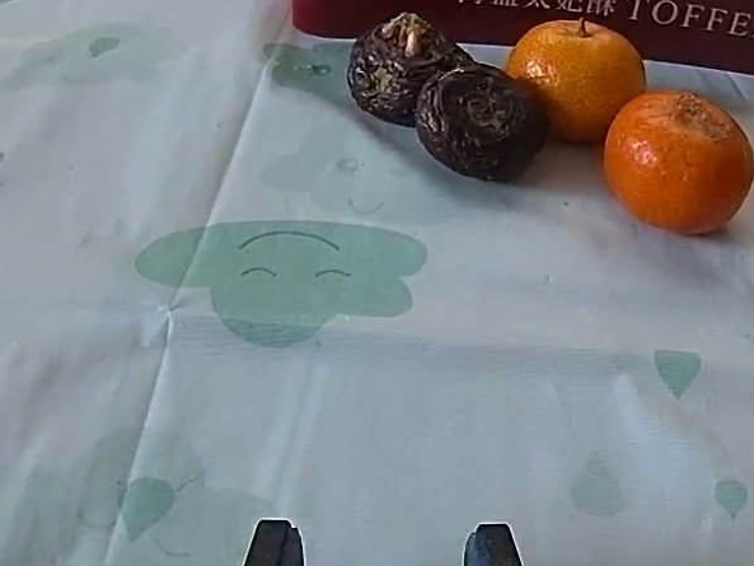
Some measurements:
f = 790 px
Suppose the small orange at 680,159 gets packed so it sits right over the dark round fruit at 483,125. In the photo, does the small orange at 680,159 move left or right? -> left
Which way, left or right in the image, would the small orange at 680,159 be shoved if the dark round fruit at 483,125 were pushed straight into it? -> right
